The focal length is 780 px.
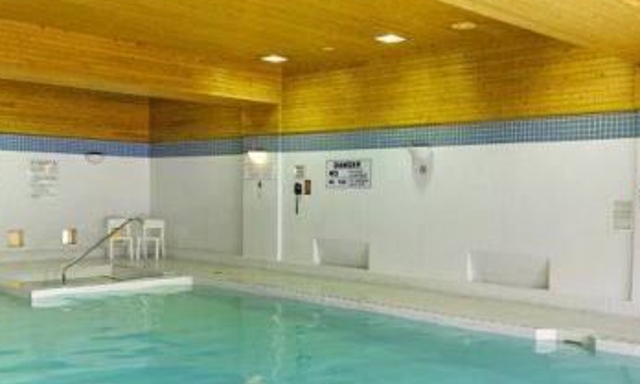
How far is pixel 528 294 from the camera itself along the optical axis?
8231 mm

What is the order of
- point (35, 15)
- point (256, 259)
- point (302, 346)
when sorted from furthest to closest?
point (256, 259), point (35, 15), point (302, 346)

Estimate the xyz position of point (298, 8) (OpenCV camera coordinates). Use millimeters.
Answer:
(-186, -1690, 7306)

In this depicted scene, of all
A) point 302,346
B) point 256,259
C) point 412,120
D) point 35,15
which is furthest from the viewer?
point 256,259

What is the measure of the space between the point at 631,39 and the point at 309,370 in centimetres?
369

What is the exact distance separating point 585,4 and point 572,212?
10.8ft

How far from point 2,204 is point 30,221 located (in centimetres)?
51

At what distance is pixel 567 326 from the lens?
687 cm

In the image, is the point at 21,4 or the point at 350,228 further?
the point at 350,228

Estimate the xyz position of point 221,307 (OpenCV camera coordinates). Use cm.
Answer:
(-108, 128, 866)

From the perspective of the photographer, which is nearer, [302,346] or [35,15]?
[302,346]

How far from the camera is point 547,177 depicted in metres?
8.24

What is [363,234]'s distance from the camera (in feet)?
33.1

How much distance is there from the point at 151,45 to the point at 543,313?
5536 millimetres

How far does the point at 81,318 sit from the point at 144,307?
0.87 m

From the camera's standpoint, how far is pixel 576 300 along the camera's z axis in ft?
25.9

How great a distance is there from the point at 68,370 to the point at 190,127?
7517 millimetres

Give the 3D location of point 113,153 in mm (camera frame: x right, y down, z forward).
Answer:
(-3452, -637, 13335)

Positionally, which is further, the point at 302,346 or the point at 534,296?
the point at 534,296

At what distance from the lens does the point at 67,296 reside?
918cm

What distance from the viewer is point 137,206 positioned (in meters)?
13.6

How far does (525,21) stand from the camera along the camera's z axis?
18.9ft

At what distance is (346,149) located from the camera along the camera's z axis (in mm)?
10336
